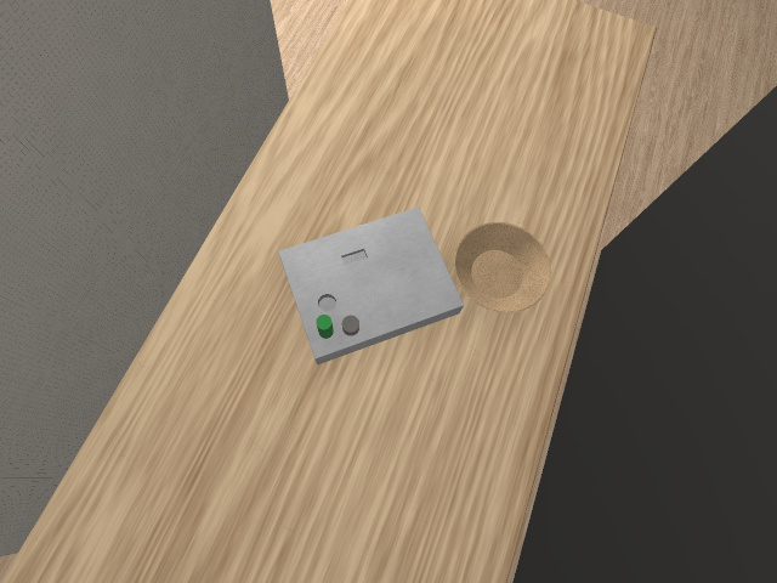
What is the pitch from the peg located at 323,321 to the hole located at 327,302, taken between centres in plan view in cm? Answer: around 3.7 cm
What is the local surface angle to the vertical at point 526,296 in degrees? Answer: around 46 deg
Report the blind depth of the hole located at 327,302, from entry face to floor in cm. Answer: around 1.2 cm
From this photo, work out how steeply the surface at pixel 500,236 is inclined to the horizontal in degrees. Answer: around 44 deg
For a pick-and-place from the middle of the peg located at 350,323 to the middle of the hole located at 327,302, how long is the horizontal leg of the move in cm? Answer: around 4.4 cm
